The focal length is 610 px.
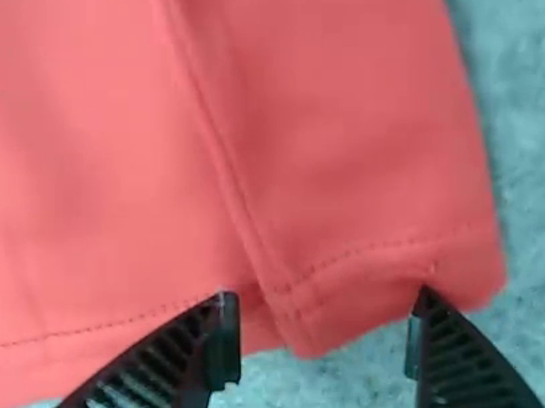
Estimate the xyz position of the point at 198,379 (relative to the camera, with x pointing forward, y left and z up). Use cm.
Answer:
(10.8, 1.3, -3.1)

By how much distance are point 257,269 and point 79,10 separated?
59mm

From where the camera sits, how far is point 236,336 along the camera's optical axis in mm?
119

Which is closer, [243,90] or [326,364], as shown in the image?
[243,90]

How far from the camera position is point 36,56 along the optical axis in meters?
0.110

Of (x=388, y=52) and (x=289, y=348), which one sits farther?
(x=289, y=348)

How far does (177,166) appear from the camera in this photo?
4.64 inches

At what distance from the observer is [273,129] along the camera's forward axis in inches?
4.47

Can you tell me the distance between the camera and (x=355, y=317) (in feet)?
0.422

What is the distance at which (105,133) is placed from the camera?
11.6 cm

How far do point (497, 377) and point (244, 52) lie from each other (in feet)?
0.226

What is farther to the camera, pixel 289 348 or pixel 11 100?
pixel 289 348

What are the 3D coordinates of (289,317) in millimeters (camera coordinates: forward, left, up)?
(127, -4, -24)

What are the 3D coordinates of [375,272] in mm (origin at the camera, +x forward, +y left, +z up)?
(124, -21, -14)

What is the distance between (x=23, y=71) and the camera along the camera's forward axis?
0.111 m

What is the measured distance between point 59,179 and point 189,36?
0.039 meters

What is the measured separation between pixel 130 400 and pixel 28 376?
0.183ft

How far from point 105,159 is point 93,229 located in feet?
0.052

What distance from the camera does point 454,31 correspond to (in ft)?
0.355

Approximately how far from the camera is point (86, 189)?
4.75 inches

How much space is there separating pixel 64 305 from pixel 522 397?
9.2cm
